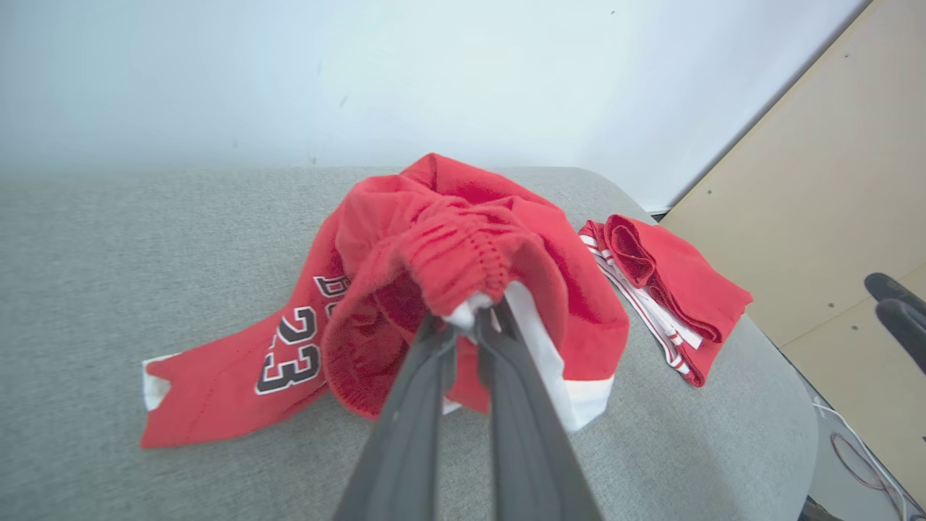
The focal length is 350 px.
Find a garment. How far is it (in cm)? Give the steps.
Pixel: (689, 302)
Opposite edges: (585, 225), (723, 341)
Span in pixels = √((723 − 585)² + (341 − 225)²) = 180 px
Real span ≈ 16.7 cm
Depth = focal length × real span / span in pixels = 350 × 16.7 / 180 = 32.5 cm
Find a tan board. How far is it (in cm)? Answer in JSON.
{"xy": [801, 215], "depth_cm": 102.4}
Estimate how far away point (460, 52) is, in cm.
45.0
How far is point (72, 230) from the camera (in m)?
0.20
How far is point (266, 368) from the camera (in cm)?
16.9
